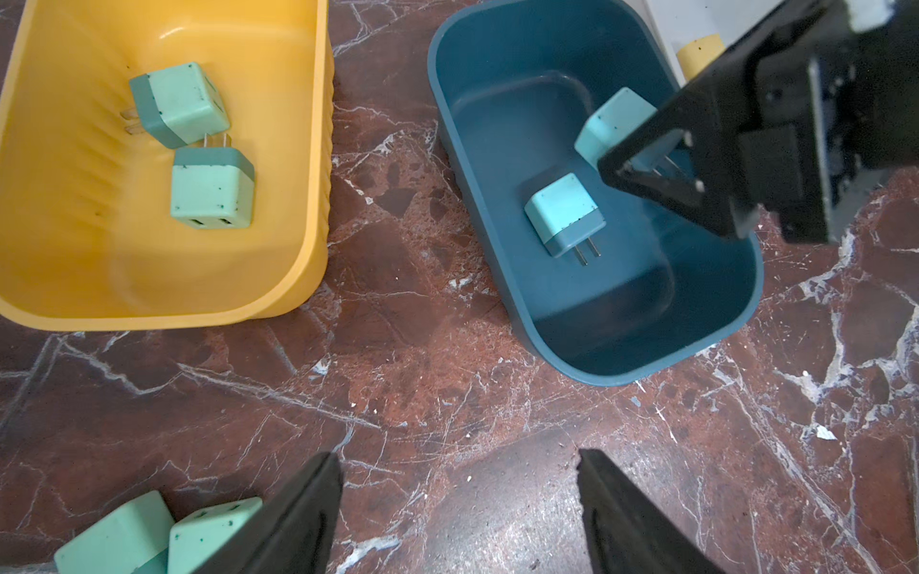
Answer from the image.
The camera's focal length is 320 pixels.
[request] Is the yellow bin located at x=318, y=148 at a distance of less than 0.22 metres from the tips of the gripper fingers? Reply YES or NO.
[reply] YES
